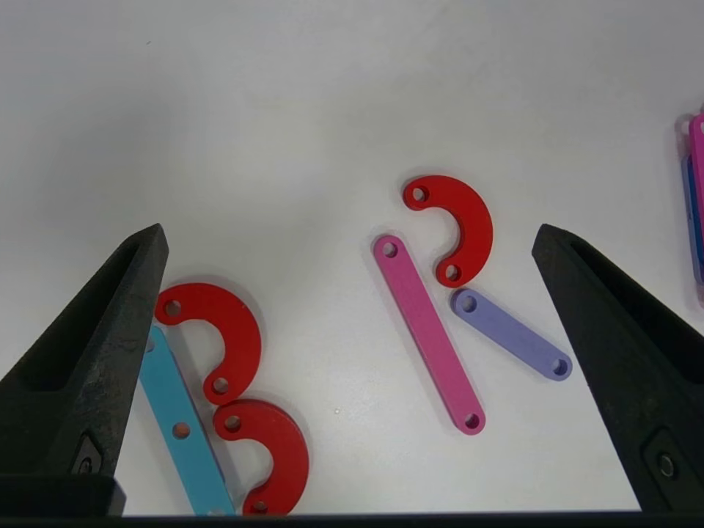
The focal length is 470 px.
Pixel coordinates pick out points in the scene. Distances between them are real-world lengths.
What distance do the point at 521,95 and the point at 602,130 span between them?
5.9 centimetres

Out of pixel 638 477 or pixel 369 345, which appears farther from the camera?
pixel 369 345

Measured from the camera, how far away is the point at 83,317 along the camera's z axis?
0.280ft

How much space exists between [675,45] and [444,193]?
0.632ft

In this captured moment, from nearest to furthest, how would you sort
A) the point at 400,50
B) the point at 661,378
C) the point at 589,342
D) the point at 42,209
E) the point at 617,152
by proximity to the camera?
the point at 661,378 → the point at 589,342 → the point at 42,209 → the point at 400,50 → the point at 617,152

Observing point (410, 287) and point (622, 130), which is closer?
point (410, 287)

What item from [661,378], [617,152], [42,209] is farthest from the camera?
[617,152]

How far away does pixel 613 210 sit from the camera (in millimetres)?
315

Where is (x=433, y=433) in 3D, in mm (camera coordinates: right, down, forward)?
(49, 102, 289)

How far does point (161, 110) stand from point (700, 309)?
36.3 cm

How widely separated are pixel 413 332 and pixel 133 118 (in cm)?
20.3

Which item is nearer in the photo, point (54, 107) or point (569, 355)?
point (54, 107)

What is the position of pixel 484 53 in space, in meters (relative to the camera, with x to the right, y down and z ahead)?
(0.082, -0.131, 0.299)

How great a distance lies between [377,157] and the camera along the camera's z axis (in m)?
0.284

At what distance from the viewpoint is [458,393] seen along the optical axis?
0.945 ft

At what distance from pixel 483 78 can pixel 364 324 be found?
0.556ft

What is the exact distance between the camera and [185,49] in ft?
0.865

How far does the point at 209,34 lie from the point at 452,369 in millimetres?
243

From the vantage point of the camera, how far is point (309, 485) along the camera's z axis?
0.273m

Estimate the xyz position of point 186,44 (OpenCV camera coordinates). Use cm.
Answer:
(-9.5, -12.7, 26.4)

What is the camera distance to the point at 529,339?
29.7 centimetres

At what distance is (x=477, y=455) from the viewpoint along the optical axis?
294 millimetres

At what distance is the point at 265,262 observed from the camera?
270 millimetres
